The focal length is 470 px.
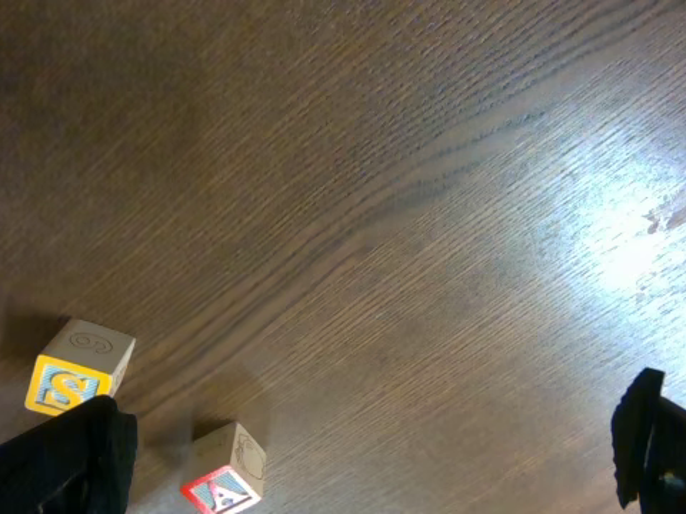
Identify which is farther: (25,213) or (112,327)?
(112,327)

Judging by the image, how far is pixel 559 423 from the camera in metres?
0.270

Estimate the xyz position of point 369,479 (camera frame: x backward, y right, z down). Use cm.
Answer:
(-27.4, 1.6, 13.2)

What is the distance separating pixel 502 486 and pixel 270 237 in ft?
0.708

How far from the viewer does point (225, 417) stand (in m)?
0.248

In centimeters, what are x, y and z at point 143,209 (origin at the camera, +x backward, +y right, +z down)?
(-20.1, -8.6, -2.1)

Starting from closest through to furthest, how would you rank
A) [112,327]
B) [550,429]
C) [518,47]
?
[518,47] → [112,327] → [550,429]

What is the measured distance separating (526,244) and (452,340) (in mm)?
62

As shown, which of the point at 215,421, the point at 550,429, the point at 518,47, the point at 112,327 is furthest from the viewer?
the point at 550,429

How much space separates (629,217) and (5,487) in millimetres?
250

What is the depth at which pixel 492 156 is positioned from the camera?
0.205m

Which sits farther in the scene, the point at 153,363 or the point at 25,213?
the point at 153,363

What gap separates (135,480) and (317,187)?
19.5 cm

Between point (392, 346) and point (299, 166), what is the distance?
0.339 ft

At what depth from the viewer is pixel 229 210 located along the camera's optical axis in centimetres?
20.4

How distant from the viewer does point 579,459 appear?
0.931 feet

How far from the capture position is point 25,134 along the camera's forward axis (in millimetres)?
185

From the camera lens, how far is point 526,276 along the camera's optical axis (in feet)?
0.755

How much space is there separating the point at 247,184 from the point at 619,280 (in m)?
0.192

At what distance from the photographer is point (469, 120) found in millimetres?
198

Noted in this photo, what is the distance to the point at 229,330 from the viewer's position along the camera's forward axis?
0.227 metres

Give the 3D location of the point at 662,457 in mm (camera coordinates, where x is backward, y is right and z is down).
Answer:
(-77, 54, 34)

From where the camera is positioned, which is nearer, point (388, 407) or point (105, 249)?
point (105, 249)
